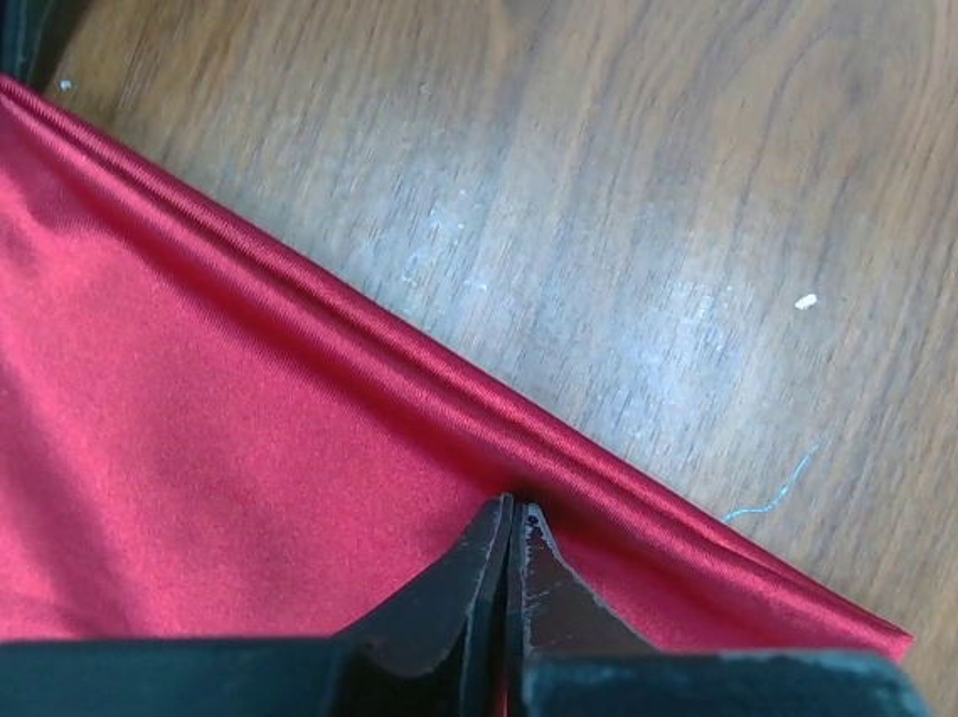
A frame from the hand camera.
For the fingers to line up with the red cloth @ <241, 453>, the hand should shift 6.1 cm left.
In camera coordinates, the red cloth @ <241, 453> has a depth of 14.7 cm.
